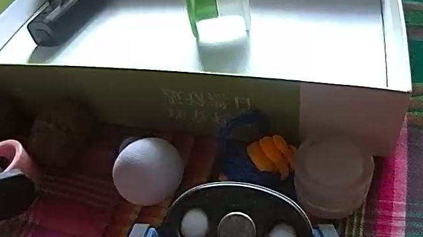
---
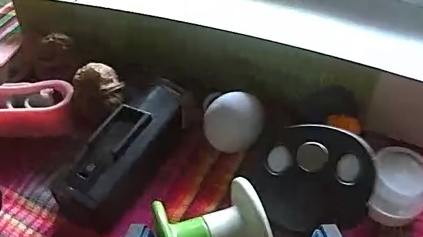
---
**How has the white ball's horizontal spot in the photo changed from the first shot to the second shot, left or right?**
Right.

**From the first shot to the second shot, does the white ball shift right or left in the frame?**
Right.

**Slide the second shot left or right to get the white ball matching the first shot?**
Left.

